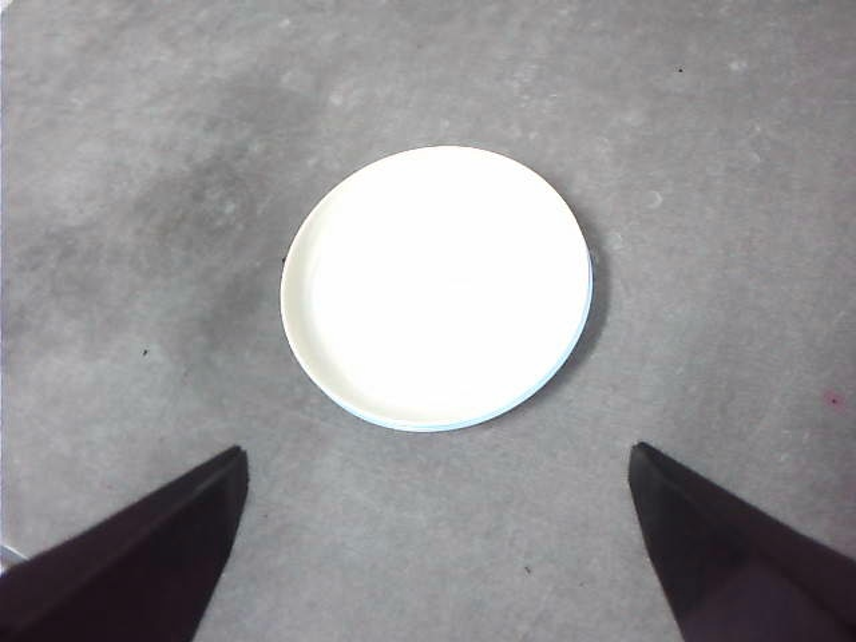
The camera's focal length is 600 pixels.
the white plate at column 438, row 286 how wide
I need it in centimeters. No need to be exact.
20

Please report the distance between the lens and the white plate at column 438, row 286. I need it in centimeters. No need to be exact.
42

